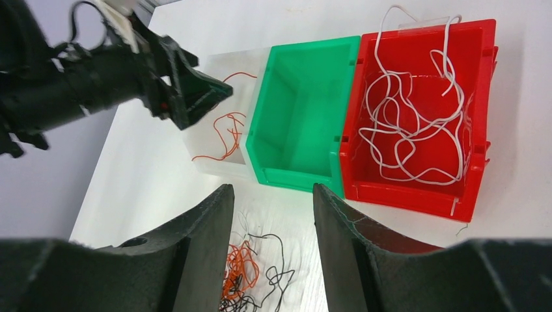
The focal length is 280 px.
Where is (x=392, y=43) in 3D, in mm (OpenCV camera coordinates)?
(126, -122, 300)

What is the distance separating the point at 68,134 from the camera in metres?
0.659

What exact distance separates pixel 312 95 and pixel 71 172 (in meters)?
0.617

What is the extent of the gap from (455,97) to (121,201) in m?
0.612

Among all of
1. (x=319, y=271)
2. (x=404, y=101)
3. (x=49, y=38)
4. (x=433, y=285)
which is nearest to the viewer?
(x=433, y=285)

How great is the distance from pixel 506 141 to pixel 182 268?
1.117ft

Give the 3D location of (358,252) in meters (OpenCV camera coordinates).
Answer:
(0.020, 0.023, 0.068)

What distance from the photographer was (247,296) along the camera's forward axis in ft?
1.238

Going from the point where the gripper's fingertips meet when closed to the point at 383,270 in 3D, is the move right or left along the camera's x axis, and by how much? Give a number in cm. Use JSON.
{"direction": "right", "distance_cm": 2.2}

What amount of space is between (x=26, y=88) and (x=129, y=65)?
83 mm

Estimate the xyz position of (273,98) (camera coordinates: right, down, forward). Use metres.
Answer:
(-0.002, -0.078, 0.375)

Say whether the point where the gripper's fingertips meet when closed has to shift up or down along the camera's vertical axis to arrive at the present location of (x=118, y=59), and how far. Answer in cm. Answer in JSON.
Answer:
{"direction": "up", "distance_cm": 10.9}

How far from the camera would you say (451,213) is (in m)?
0.258

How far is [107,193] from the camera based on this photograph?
62.0cm

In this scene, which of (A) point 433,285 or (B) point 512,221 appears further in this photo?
(B) point 512,221

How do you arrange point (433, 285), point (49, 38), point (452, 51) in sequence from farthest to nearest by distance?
point (49, 38)
point (452, 51)
point (433, 285)

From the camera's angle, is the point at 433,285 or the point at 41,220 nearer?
the point at 433,285

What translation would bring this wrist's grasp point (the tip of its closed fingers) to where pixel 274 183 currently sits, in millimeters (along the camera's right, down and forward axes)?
(1, 18, 222)

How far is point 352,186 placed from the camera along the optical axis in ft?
0.995

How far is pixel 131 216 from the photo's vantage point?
1.825 ft

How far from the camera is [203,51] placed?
58.7 centimetres

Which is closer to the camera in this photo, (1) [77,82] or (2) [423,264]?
(2) [423,264]

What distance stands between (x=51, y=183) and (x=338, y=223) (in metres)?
0.770

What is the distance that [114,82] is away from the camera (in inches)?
10.47

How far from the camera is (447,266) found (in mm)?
38

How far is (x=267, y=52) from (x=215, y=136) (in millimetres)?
179

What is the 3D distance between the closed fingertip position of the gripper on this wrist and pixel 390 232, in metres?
0.076
